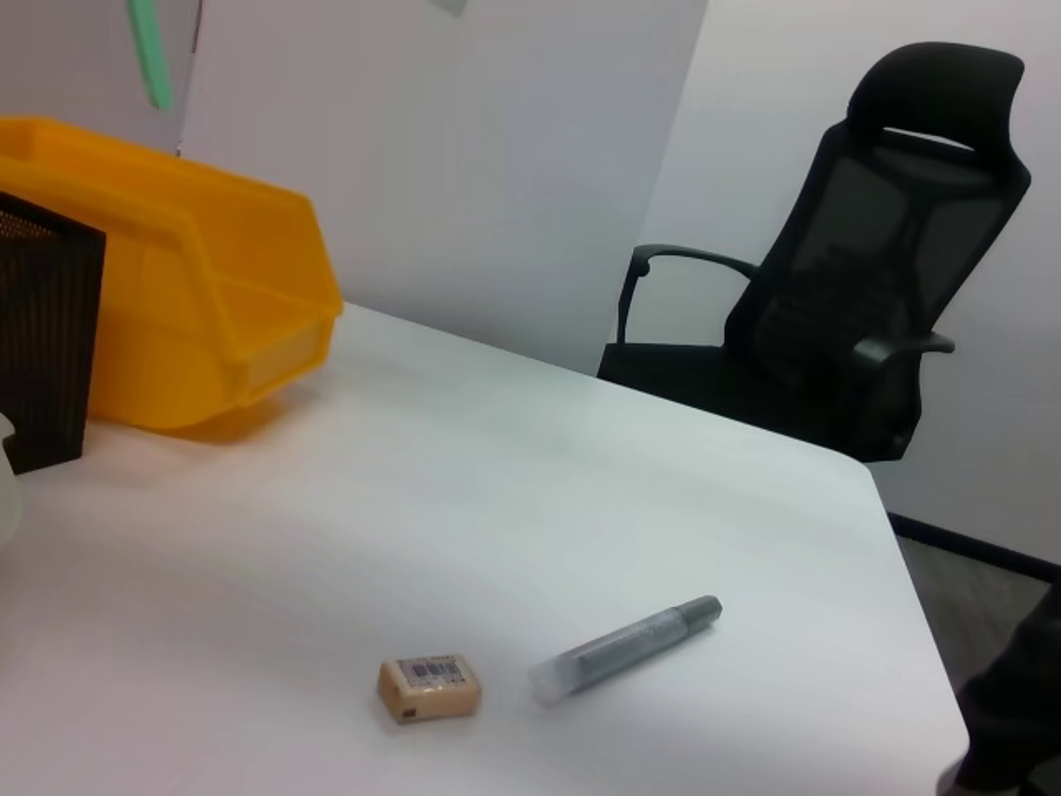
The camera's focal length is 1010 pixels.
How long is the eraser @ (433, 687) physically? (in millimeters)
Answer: about 35 mm
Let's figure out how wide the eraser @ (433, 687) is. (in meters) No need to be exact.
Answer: about 0.02 m
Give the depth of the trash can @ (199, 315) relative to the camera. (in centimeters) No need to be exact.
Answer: about 49 cm
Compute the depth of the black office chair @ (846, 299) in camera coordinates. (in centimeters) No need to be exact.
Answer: about 219 cm
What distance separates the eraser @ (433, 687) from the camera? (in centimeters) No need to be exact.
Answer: about 35 cm
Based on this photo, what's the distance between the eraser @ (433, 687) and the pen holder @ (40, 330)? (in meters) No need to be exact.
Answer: about 0.23 m
